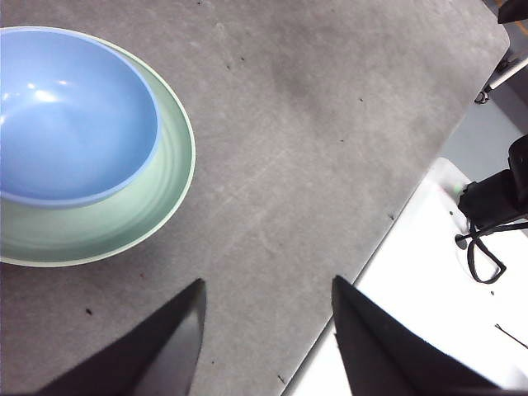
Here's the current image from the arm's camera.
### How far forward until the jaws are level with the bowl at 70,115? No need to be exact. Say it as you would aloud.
nineteen centimetres

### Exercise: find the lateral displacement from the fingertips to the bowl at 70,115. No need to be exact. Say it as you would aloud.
fifteen centimetres left

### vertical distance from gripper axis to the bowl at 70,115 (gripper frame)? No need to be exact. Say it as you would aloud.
three centimetres up

